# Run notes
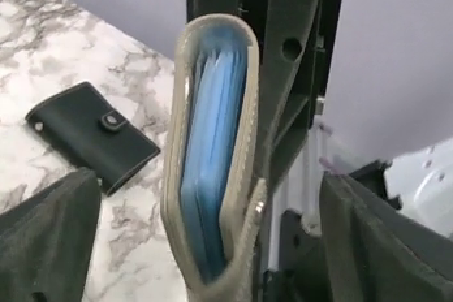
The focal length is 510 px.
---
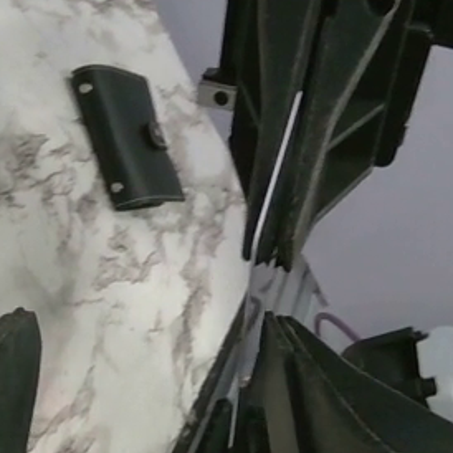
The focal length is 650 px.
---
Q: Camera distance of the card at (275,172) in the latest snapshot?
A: ~17.9 cm
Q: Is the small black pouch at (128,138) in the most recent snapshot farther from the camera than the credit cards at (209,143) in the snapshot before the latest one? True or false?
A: true
